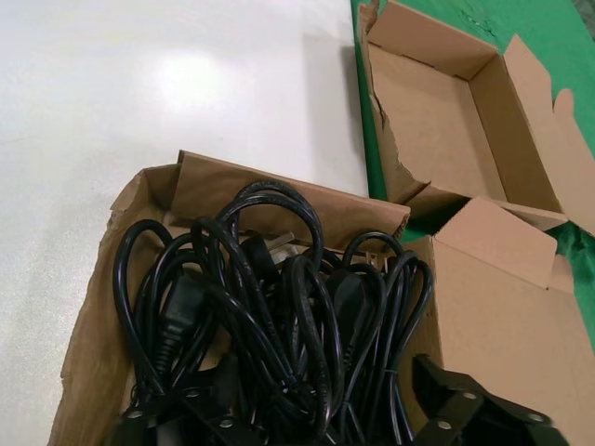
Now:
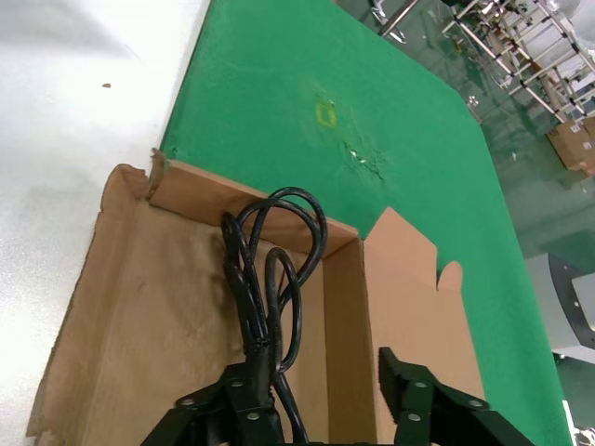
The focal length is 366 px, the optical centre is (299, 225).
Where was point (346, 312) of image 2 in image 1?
[498, 103]
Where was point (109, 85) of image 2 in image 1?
out of view
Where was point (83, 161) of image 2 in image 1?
[319, 21]
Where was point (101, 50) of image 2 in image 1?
out of view
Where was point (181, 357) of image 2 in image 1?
[408, 121]
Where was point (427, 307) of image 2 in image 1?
[549, 116]
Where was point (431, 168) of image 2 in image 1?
[532, 29]
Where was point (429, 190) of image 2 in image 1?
[533, 45]
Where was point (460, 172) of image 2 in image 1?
[557, 32]
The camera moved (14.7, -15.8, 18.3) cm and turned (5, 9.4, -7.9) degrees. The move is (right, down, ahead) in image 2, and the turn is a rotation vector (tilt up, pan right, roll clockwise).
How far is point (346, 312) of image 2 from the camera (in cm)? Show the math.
Match in image 1: (498, 103)
Lens distortion: small
Without the rotation = (498, 103) rotated by (-5, -9.4, 7.9) degrees = (434, 167)
Parallax in y = 167 - 312 = -145 px
Pixels from centre = 167 - 225 = -58 px
Depth = (focal length * move down - pixels from centre * move ahead) / parallax = (366 * (-15.8) - (-58) * 18.3) / (-145) = (-5782.8 - (-1061.4)) / (-145) = -4721.4 / (-145) = 32.6 cm
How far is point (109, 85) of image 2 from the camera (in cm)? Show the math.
Match in image 1: out of view, so can't triangulate
Estimated depth: about 31.8 cm
